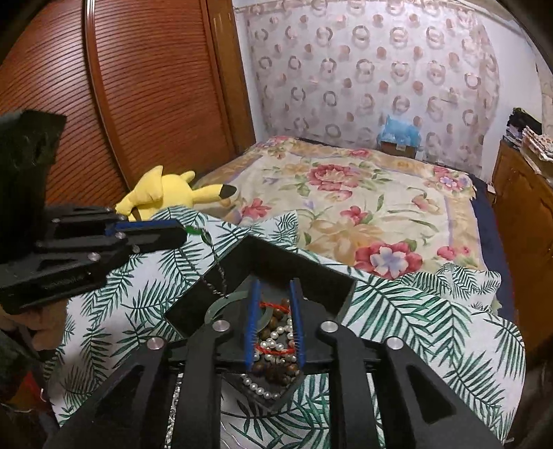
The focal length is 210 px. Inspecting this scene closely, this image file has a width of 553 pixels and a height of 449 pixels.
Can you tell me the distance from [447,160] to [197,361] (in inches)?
81.28

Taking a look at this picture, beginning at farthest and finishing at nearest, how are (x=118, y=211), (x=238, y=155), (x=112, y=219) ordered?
1. (x=238, y=155)
2. (x=118, y=211)
3. (x=112, y=219)

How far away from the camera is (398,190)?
33.61 inches

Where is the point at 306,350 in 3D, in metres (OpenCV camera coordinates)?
(0.011, 0.046, 0.068)

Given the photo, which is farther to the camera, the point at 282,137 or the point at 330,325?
the point at 282,137

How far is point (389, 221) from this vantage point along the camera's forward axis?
70.4 cm

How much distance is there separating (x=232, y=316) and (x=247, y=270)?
0.552 ft

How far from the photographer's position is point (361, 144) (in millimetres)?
1782

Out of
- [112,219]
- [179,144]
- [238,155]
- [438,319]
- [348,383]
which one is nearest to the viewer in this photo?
[348,383]

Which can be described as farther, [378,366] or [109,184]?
[109,184]

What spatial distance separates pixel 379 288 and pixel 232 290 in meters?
0.17

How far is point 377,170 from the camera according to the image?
1.01m

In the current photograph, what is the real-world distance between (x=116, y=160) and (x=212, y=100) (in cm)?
65.5

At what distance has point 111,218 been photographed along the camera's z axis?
0.13 meters

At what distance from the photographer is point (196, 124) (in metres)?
1.04

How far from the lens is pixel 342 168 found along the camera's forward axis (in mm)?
1061

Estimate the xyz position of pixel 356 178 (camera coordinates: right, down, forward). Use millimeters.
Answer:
(387, -226, 971)

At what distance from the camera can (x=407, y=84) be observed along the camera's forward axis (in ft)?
4.03

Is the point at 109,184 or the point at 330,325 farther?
the point at 109,184

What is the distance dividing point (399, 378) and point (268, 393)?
0.472ft

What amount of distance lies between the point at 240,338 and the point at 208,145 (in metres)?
1.26

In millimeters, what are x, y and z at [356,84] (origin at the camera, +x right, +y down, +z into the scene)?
(686, -1203, 1461)

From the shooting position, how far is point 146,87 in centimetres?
70.5
